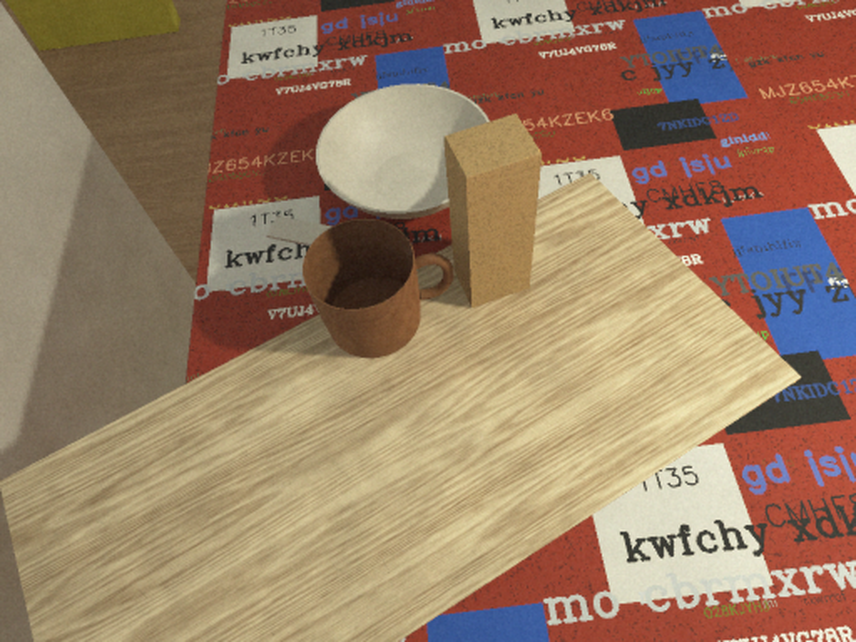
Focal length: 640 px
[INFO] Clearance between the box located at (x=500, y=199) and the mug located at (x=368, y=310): 10 millimeters
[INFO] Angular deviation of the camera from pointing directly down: 31°
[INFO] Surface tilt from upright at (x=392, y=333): 2°
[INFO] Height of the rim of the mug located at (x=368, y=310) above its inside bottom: 85 millimeters
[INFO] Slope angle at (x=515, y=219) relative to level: 90°
